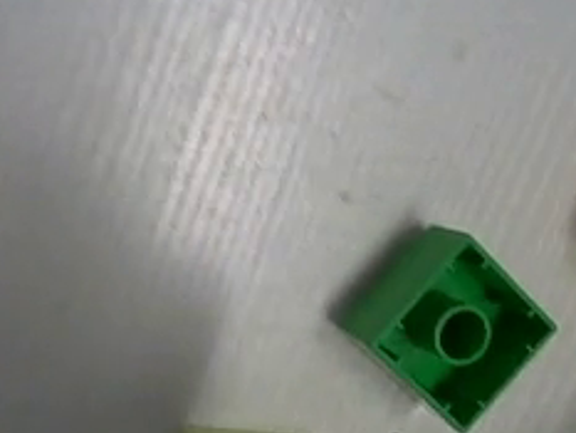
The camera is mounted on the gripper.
Operator: if the fingers only open to 1.6 centimetres, is the green lego at [441, 315] narrow enough for them?
Robot: no
Operator: Which direction must the green lego at [441, 315] be moved, horizontally, to be centred in the photograph?
Robot: left
